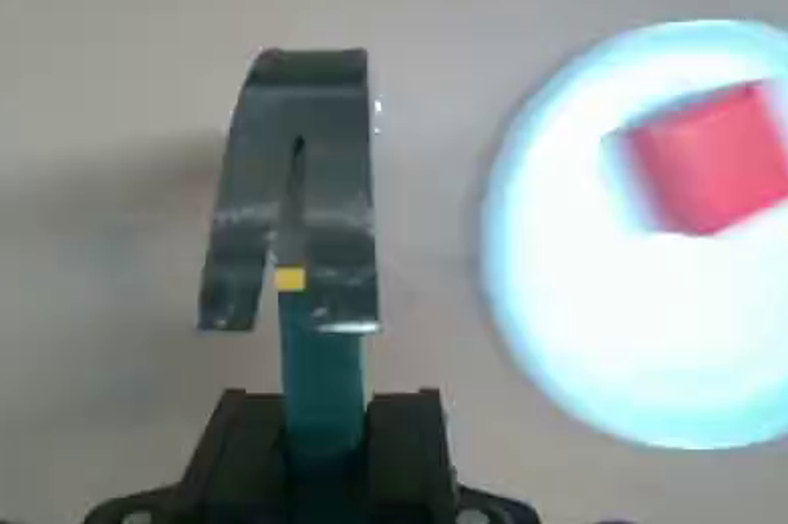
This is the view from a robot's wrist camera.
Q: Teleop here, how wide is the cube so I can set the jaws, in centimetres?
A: Maybe 6.0 centimeters.
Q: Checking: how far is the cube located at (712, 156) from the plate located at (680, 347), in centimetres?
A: I get 9.5 centimeters.
